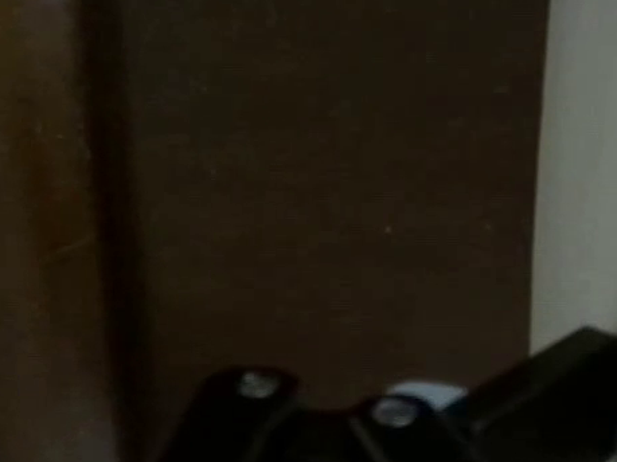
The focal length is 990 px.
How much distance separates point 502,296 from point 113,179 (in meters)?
0.122

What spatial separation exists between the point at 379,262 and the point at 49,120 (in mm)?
102

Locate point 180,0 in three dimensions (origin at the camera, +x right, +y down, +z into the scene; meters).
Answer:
(-0.035, -0.066, 0.288)

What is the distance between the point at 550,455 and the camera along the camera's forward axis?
0.105 meters

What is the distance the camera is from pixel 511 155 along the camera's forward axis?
0.842 ft

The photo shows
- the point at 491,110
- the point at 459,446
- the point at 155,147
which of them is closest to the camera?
the point at 459,446

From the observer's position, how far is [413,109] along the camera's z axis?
26.6 centimetres

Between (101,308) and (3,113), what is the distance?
6.2cm

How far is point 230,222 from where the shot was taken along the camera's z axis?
292 millimetres

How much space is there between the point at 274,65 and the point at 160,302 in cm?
8.1

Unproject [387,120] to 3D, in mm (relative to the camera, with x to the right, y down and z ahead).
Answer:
(22, -30, 269)

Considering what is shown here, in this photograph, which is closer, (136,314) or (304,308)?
(304,308)

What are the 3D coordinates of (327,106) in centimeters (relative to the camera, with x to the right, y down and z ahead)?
(0.6, -3.5, 27.5)

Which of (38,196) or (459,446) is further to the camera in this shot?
(38,196)

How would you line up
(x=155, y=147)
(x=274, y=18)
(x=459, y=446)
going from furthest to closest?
1. (x=155, y=147)
2. (x=274, y=18)
3. (x=459, y=446)

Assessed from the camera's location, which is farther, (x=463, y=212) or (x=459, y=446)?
(x=463, y=212)

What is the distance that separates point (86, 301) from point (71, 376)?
0.89 inches

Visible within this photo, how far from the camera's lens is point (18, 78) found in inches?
11.37

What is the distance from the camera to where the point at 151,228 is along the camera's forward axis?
302 millimetres

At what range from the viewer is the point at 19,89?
289 mm

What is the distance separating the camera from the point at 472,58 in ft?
0.845

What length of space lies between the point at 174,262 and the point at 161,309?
1.5 centimetres

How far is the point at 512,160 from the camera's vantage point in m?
0.257
